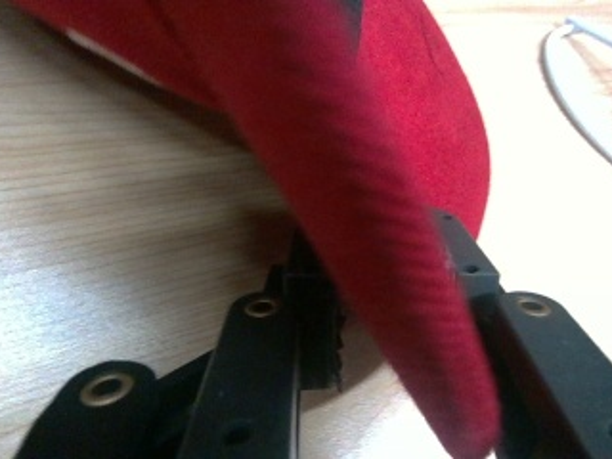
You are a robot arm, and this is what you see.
Prompt: Is pixel 18,27 nearer the camera than pixel 582,129 is? Return a boolean.
Response: true

Prompt: does pixel 599,173 sit closer to the lens than pixel 153,356 does
Return a boolean.
Response: false

Prompt: Depth of pixel 211,318 from the viewer? Measure in cm. A rough figure will do. Write numbers in words.
Response: twelve centimetres

Prompt: Give the depth of pixel 257,280 relative to the camera. Measure in cm. A rough figure will do. Write numbers in words.
Response: twelve centimetres

Prompt: Is pixel 584,295 in excess of 6.8 centimetres from the lens? Return a boolean.
Response: true

